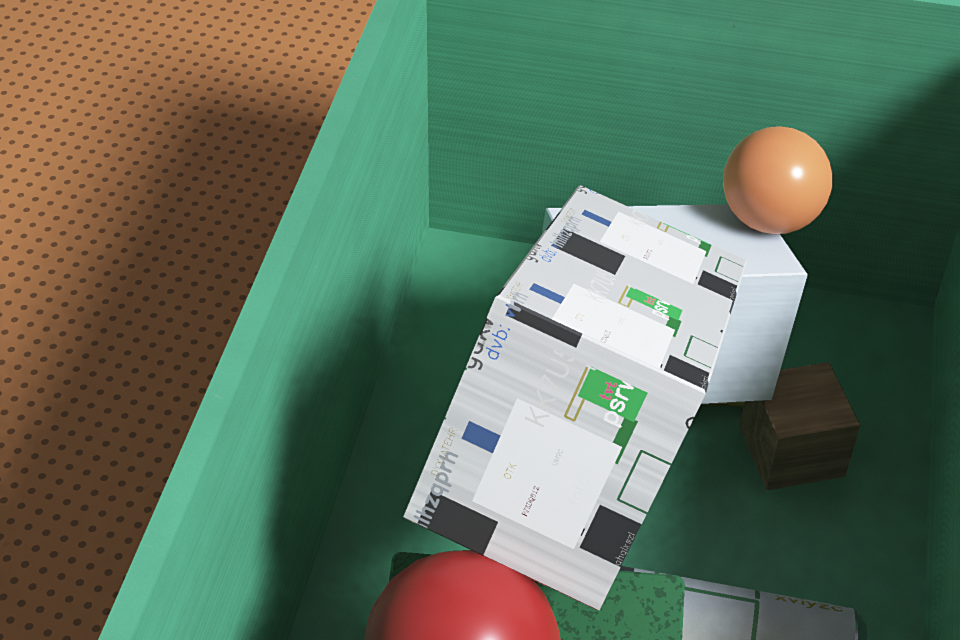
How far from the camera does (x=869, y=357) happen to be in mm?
743

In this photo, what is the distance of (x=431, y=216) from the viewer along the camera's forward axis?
792mm

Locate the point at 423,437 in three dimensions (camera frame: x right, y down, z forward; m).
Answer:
(-0.025, 0.051, 0.707)

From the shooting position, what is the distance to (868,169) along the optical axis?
0.715 m

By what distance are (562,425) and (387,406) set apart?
24.7 centimetres

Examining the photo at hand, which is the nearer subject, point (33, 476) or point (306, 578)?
point (306, 578)

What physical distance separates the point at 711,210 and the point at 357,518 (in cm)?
19.4

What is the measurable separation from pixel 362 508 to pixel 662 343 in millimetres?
232

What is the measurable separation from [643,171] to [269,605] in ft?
0.893

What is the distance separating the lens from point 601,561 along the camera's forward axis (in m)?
0.493

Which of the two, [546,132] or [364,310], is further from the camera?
[546,132]

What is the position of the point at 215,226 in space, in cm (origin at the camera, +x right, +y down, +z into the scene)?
(-13.0, -4.6, 80.1)

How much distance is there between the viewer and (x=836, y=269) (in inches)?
29.97

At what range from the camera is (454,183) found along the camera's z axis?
773 mm

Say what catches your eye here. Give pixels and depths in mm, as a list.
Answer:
- cube (801, 428): 668 mm
- box (579, 395): 476 mm

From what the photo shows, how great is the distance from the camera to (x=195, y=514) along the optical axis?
48.5 cm

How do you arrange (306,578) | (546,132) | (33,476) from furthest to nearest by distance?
1. (546,132)
2. (33,476)
3. (306,578)

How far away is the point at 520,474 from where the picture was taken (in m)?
0.490
